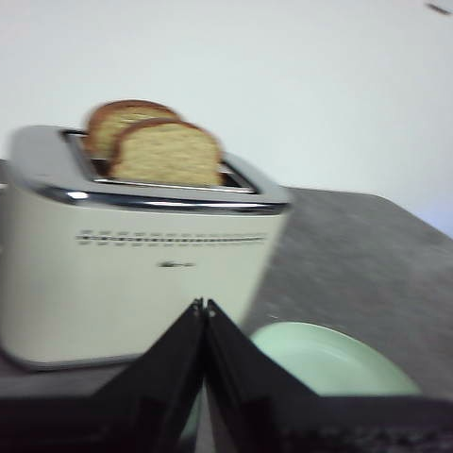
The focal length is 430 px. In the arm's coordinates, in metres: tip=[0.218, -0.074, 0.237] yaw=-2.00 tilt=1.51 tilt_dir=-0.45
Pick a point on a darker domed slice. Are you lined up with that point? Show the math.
Darker domed slice: at (117, 114)
Going straight down, the gripper lands: below the image
Error right in the image ≈ -0.077 m
Error up in the image ≈ 0.284 m
Image right, in the arm's axes = (cos(yaw), sin(yaw)) = (cos(-2.00), sin(-2.00)) = (-0.416, -0.909)
Image up, in the arm's axes = (-sin(yaw), cos(yaw)) = (0.909, -0.416)
Move = error right · image right + error up · image up = -0.077 · (-0.416, -0.909) + 0.284 · (0.909, -0.416) = (0.290, -0.048) m
Goal = tip + move = (0.218, -0.074) + (0.290, -0.048) = (0.508, -0.122) m
Distance to move = √(0.290² + (-0.048)²) = 0.294 m
Lined up (within 0.02 m)? 0.294 ≥ 0.02, so no
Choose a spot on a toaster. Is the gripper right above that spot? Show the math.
Toaster: at (131, 274)
Going straight down, the gripper lands: below the image
Error right in the image ≈ -0.029 m
Error up in the image ≈ 0.187 m
Image right, in the arm's axes = (cos(yaw), sin(yaw)) = (cos(-2.00), sin(-2.00)) = (-0.416, -0.909)
Image up, in the arm's axes = (-sin(yaw), cos(yaw)) = (0.909, -0.416)
Move = error right · image right + error up · image up = -0.029 · (-0.416, -0.909) + 0.187 · (0.909, -0.416) = (0.182, -0.051) m
Goal = tip + move = (0.218, -0.074) + (0.182, -0.051) = (0.400, -0.125) m
Distance to move = √(0.182² + (-0.051)²) = 0.189 m
Lined up (within 0.02 m)? 0.189 ≥ 0.02, so no
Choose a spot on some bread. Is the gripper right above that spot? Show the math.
Bread: at (167, 156)
Going straight down, the gripper lands: below the image
Error right in the image ≈ -0.024 m
Error up in the image ≈ 0.242 m
Image right, in the arm's axes = (cos(yaw), sin(yaw)) = (cos(-2.00), sin(-2.00)) = (-0.416, -0.909)
Image up, in the arm's axes = (-sin(yaw), cos(yaw)) = (0.909, -0.416)
Move = error right · image right + error up · image up = -0.024 · (-0.416, -0.909) + 0.242 · (0.909, -0.416) = (0.230, -0.079) m
Goal = tip + move = (0.218, -0.074) + (0.230, -0.079) = (0.448, -0.153) m
Distance to move = √(0.230² + (-0.079)²) = 0.243 m
Lined up (within 0.02 m)? 0.243 ≥ 0.02, so no
